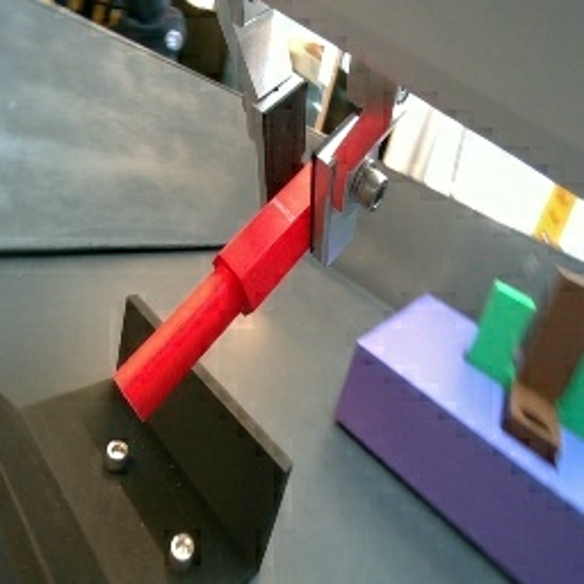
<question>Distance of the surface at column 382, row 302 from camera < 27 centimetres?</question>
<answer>nope</answer>
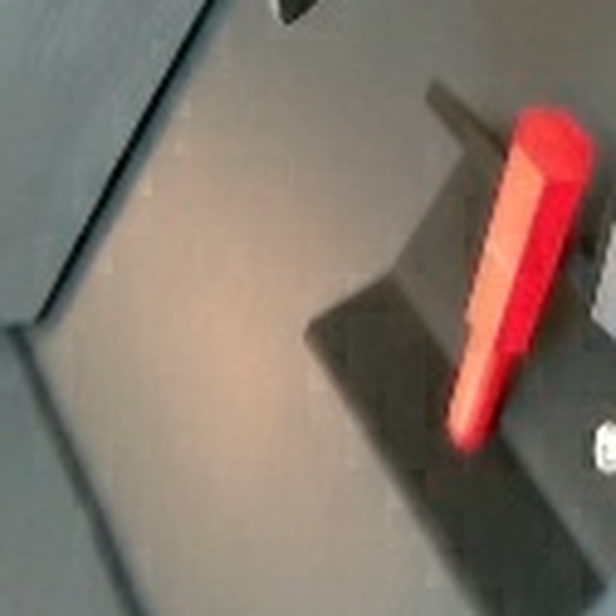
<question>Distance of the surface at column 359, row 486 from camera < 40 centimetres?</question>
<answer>yep</answer>
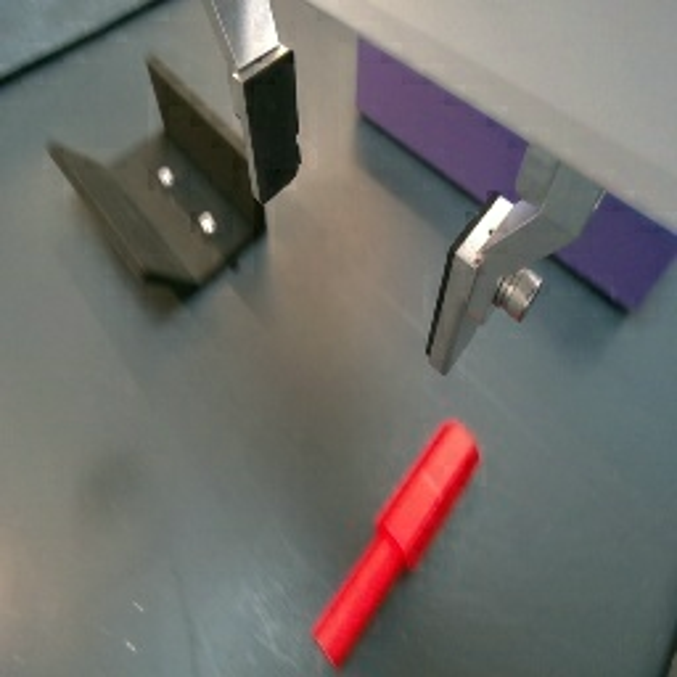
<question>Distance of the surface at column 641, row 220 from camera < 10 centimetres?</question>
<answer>nope</answer>
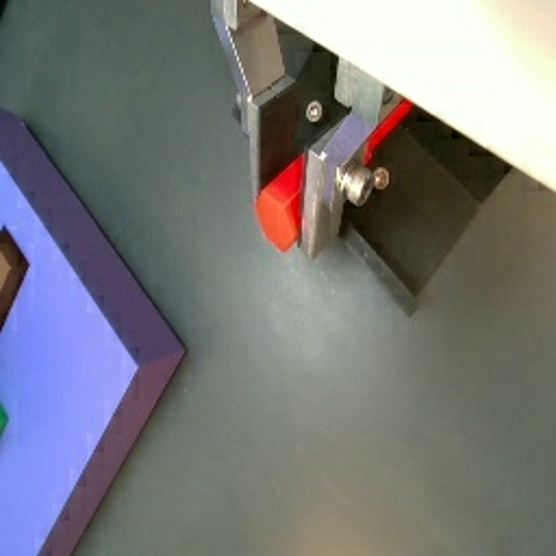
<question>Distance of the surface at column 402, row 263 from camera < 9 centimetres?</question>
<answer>nope</answer>
